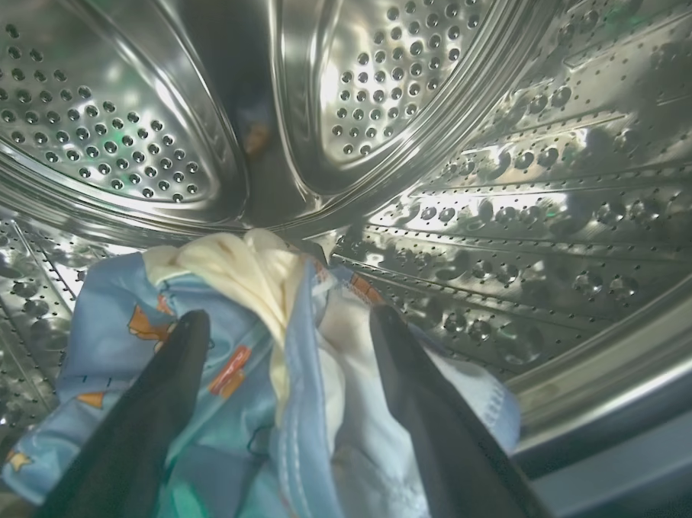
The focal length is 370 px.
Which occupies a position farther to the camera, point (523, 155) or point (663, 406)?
point (523, 155)

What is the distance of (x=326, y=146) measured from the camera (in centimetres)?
35.2

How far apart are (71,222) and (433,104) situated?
0.338 meters

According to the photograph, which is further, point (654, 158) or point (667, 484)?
point (654, 158)

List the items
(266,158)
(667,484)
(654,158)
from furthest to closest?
(266,158), (654,158), (667,484)

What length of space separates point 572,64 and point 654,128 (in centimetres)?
8.6

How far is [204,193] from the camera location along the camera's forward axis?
344 millimetres

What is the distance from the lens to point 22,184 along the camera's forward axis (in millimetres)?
273

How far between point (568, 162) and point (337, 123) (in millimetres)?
183

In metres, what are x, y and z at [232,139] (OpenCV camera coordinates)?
(-0.098, -0.104, 0.316)

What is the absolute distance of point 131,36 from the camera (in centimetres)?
25.3

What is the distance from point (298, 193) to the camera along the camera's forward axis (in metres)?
0.371

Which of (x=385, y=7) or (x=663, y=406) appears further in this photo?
(x=385, y=7)

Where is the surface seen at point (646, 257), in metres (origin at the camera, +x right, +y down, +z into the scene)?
(0.155, -0.001, 0.209)

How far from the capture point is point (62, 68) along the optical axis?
255 millimetres

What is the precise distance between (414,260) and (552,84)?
15.9cm

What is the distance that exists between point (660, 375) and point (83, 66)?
0.365m

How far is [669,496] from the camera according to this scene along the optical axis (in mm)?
102

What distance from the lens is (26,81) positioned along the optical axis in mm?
250

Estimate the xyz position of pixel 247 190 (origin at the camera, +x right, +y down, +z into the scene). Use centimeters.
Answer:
(-9.5, -6.6, 35.4)

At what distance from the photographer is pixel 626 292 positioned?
0.686 feet

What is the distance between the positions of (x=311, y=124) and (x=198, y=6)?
121 mm

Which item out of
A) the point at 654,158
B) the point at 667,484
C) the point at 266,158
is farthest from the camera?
the point at 266,158
